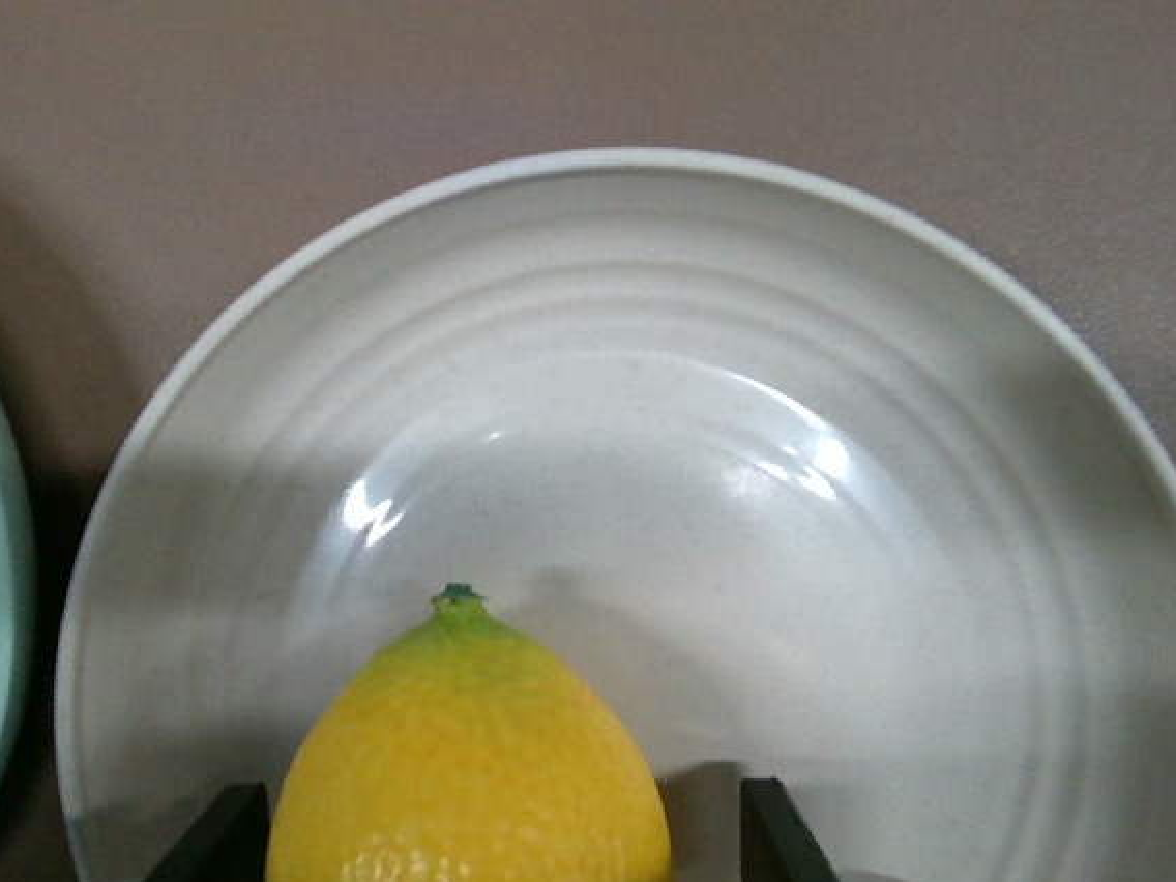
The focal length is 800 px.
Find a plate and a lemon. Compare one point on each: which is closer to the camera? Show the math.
Plate: pixel (736, 433), depth ≈ 14.3 cm
Lemon: pixel (468, 839), depth ≈ 10.1 cm
Compare the depths: 10.1 < 14.3
Answer: lemon
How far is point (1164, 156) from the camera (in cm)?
13.9
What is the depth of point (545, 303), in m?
0.140
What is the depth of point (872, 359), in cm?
13.6
